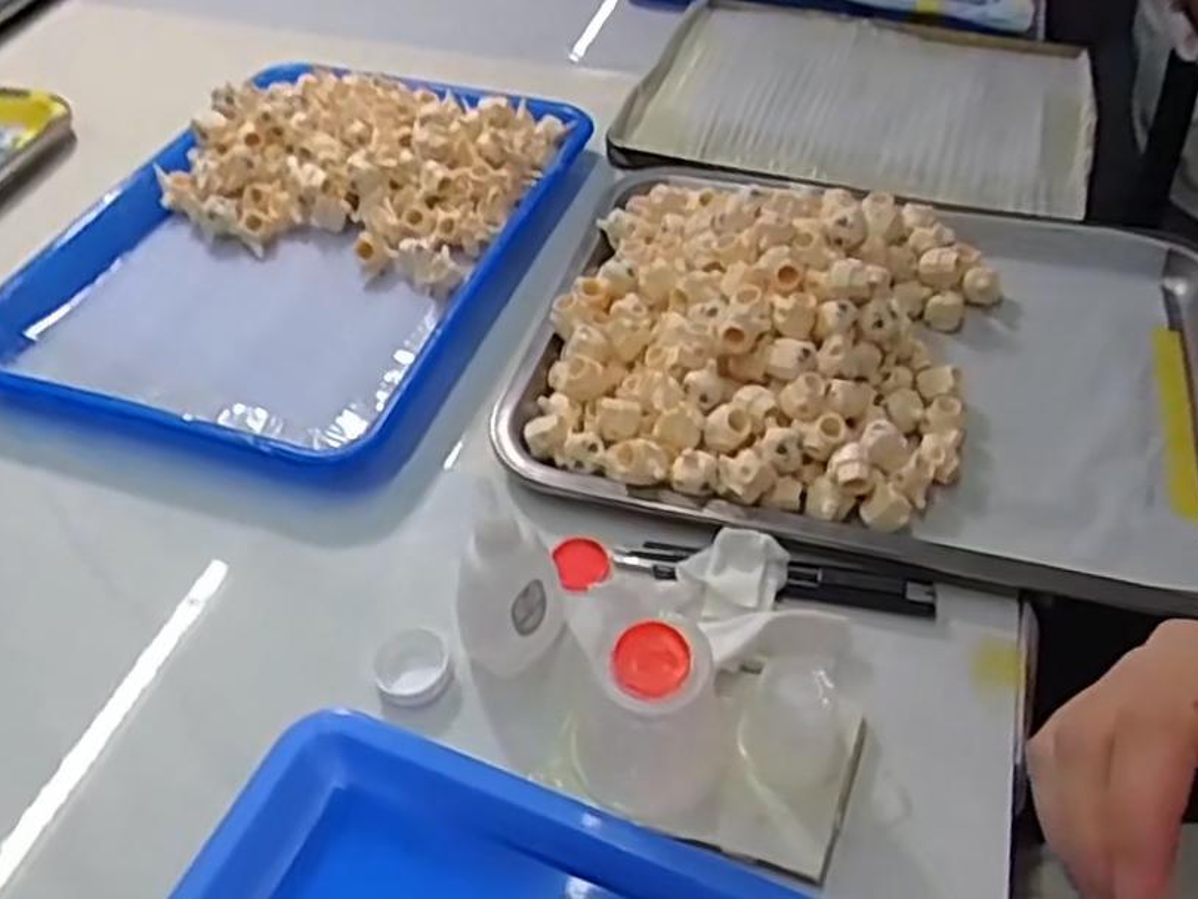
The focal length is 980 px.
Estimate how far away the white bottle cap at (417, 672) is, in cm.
38.9
